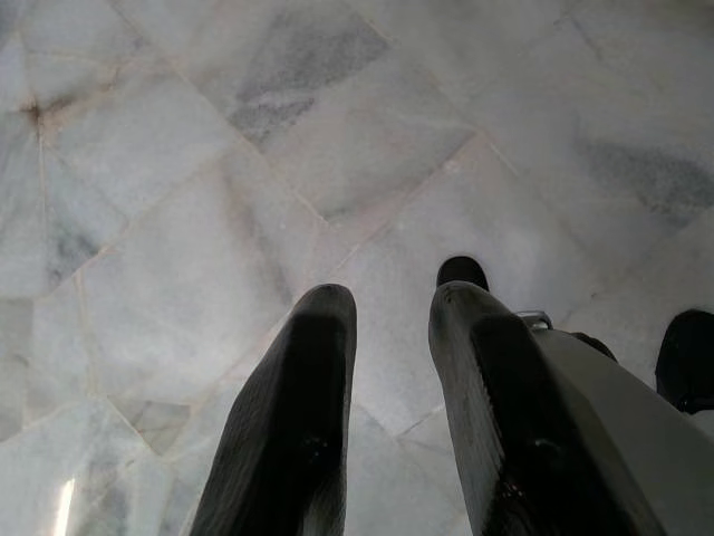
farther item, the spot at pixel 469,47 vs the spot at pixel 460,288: The spot at pixel 469,47
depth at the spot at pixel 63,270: 28.9 in
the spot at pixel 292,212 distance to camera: 26.3 in
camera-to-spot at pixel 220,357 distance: 27.2 in
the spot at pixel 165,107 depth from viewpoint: 27.7 in
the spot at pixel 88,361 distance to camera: 28.7 in
